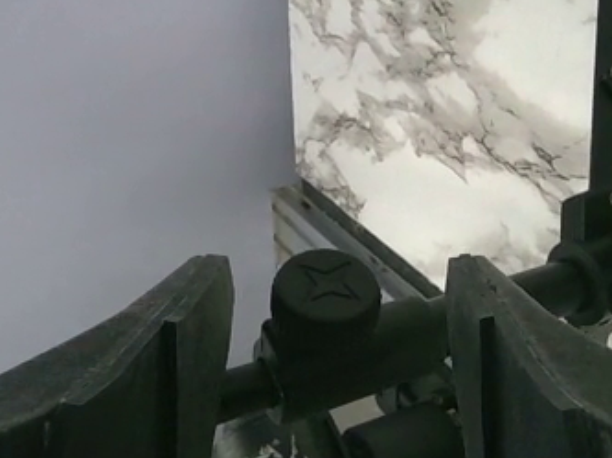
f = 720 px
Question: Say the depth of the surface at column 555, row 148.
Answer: 28.5 cm

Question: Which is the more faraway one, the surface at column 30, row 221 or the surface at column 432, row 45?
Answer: the surface at column 30, row 221

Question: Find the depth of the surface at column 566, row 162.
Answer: 28.1 cm

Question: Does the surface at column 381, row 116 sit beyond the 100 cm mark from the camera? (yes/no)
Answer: no

